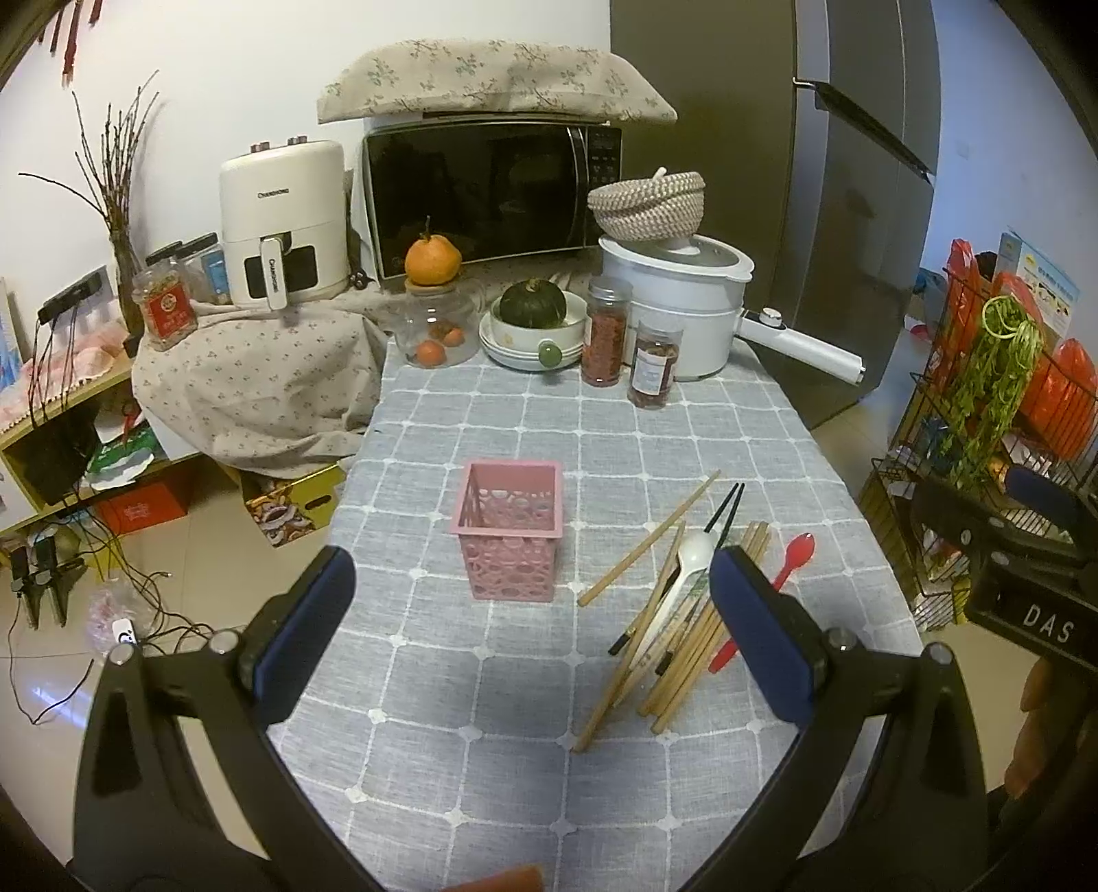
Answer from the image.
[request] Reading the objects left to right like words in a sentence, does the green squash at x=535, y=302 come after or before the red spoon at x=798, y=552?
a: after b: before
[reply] b
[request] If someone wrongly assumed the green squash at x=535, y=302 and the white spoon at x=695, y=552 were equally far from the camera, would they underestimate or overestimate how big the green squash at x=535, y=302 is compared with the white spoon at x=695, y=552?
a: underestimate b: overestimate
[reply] a
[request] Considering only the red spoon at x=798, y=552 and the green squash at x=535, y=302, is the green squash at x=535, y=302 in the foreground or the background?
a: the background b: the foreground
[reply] a
